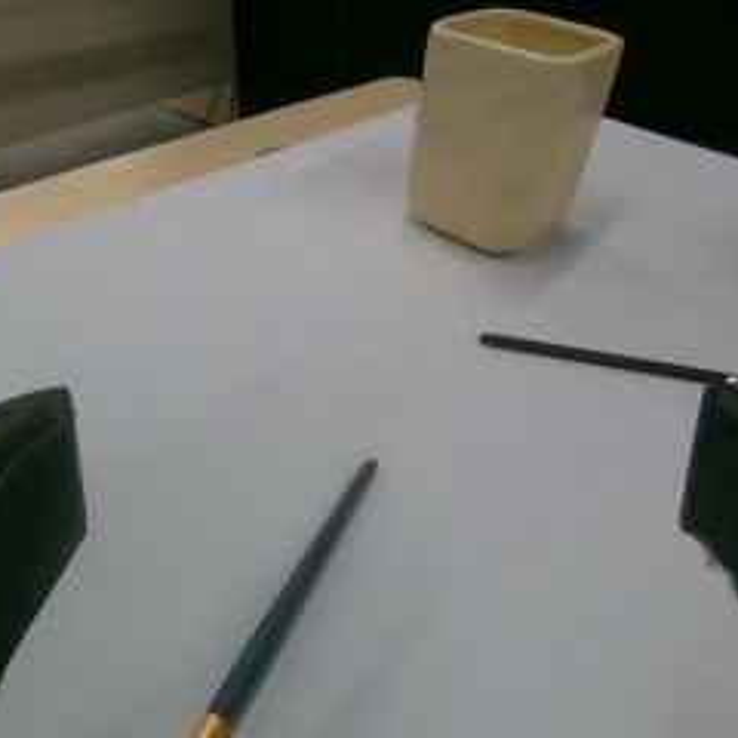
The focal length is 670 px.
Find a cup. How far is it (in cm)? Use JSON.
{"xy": [508, 127], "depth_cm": 33.2}
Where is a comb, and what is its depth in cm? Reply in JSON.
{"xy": [653, 367], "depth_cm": 31.0}
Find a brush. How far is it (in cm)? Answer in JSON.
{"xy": [290, 610], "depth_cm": 20.6}
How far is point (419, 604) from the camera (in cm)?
21.3
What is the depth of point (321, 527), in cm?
23.4
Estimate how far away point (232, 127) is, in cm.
55.5
